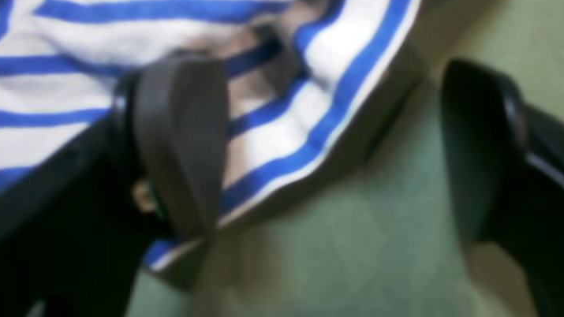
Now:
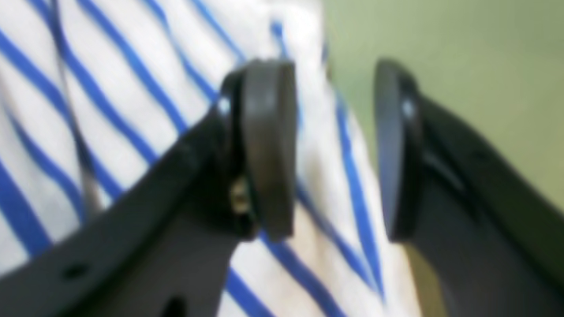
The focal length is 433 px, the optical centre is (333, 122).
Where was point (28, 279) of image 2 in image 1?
on the gripper
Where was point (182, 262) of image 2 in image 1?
on the gripper
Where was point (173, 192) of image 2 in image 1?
on the gripper
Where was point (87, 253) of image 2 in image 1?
on the gripper
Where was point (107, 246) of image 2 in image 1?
on the gripper
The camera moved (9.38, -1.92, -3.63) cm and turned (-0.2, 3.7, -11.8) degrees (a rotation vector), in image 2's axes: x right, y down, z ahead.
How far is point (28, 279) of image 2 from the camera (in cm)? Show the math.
Match in image 1: it moves with the camera, so can't triangulate
Depth ≈ 5.5 cm
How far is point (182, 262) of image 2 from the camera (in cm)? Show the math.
Match in image 1: it moves with the camera, so can't triangulate
Depth ≈ 7.2 cm
